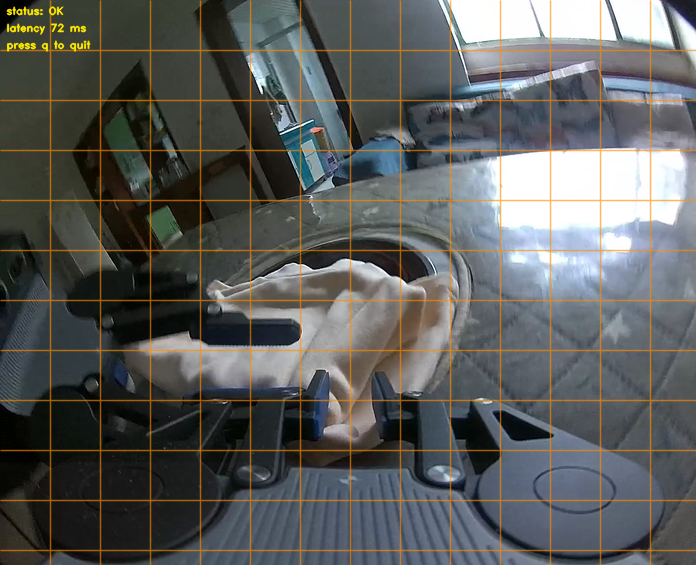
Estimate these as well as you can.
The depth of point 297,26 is 110 inches.
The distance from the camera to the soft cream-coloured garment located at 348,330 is 9 inches.
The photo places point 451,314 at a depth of 9 inches.
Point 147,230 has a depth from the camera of 94 inches.
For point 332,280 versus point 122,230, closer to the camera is point 332,280.
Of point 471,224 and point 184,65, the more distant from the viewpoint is point 184,65.
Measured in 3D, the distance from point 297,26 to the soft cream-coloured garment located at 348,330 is 167 inches.
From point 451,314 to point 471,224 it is 6 inches.
